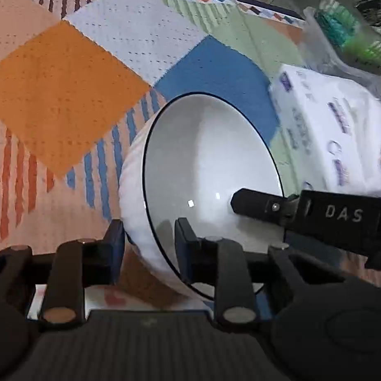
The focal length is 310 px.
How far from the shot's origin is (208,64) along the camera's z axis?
305mm

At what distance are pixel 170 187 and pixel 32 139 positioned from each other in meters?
0.120

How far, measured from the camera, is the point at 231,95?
299mm

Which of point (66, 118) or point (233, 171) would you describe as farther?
point (66, 118)

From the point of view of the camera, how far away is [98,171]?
0.220 meters

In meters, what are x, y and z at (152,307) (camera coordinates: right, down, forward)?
(-0.023, 0.081, 0.200)

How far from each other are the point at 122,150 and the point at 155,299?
0.377ft

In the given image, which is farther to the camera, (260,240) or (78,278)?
(260,240)

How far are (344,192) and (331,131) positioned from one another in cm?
5.5

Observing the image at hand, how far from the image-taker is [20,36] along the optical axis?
0.235 meters

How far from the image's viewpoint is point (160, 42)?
29.4 centimetres

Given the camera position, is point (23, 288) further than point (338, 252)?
No

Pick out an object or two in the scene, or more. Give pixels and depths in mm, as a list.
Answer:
- white bowl [202,164]: 186 mm

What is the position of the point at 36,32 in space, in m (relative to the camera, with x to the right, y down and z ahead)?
(-0.148, -0.153, 0.243)

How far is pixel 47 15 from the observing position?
0.839ft

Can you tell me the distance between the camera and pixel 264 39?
36.8 cm

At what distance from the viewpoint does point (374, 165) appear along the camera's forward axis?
26.3cm

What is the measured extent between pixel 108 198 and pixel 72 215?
29mm
